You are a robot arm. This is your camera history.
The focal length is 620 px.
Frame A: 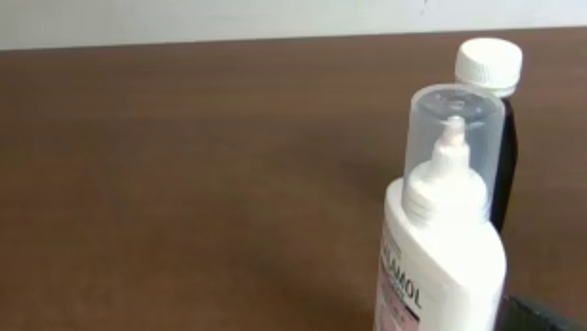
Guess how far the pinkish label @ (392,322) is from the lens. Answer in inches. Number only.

10

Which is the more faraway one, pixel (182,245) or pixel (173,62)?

pixel (173,62)

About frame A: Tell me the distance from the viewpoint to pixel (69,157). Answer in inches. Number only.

18

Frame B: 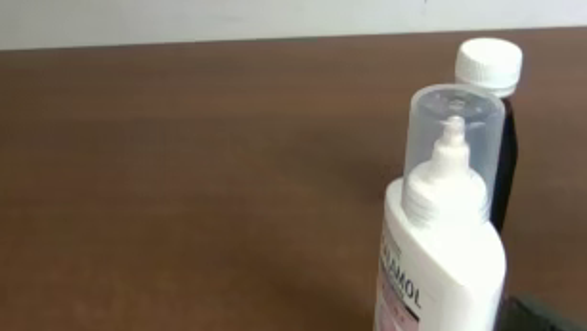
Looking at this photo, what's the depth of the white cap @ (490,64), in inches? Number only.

13

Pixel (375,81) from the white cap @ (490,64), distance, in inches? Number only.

9

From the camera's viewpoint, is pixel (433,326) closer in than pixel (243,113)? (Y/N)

Y

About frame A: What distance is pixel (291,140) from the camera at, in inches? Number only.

18

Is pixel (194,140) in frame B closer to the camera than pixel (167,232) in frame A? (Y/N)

N

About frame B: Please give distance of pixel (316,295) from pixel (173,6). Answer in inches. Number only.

14

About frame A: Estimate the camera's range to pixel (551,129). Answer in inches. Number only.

19

